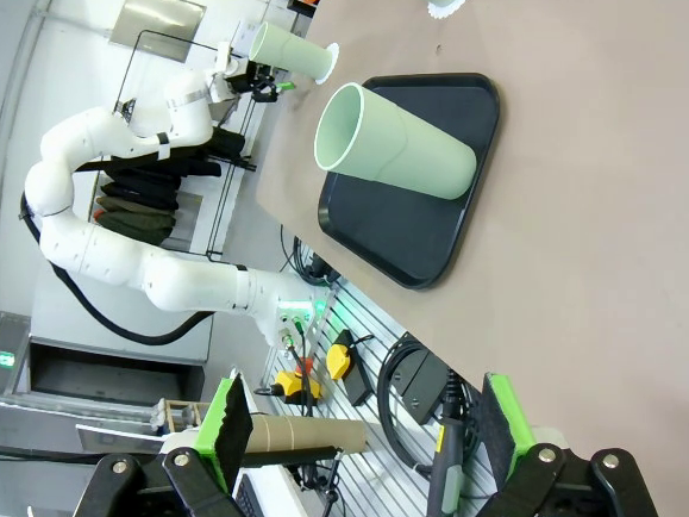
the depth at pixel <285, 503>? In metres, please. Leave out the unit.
0.725
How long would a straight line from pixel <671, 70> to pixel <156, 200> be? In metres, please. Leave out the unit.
3.205
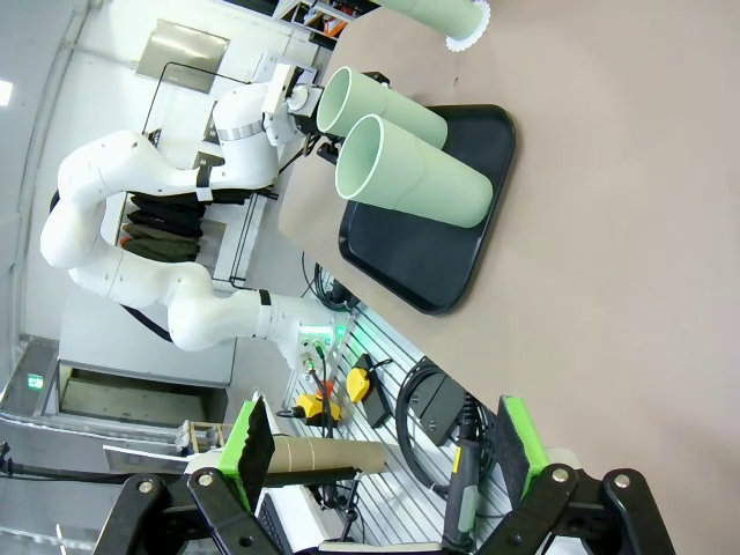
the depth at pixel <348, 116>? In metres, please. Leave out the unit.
0.436
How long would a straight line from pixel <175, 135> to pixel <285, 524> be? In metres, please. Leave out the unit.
2.934
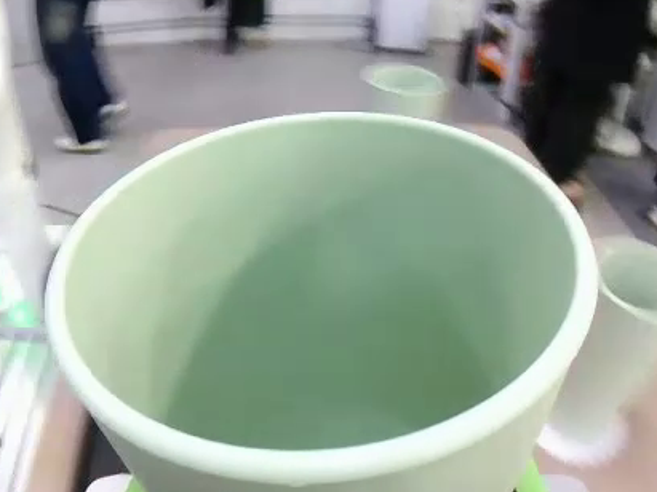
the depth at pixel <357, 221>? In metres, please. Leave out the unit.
0.123
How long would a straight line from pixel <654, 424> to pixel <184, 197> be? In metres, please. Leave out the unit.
0.453
